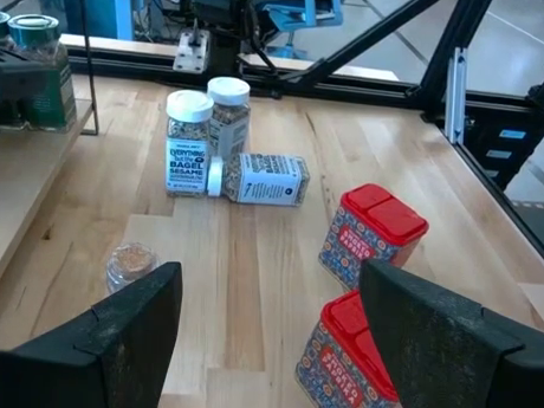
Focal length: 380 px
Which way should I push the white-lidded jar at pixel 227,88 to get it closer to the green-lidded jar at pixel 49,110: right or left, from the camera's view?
left
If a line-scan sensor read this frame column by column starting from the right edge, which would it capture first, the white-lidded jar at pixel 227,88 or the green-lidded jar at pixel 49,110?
the white-lidded jar
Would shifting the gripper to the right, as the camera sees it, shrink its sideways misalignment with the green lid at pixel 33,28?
no
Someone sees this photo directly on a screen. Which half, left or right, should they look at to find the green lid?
left
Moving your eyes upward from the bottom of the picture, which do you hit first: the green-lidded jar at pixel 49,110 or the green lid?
the green-lidded jar
